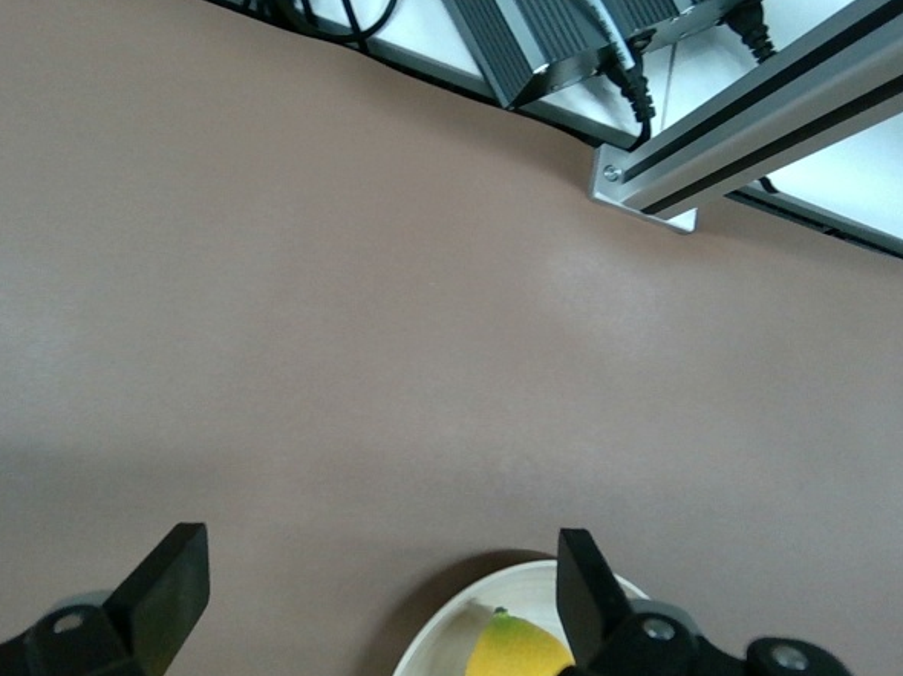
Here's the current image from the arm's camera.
[INFO] the metal bracket located at <645, 204> camera range: 15 inches.
[INFO] the lemon located at <516, 659> alignment move from the gripper axis: Right: 2 inches, then down: 4 inches.
[INFO] the metal bracket located at <645, 204> lateral side relative to the gripper: Right.
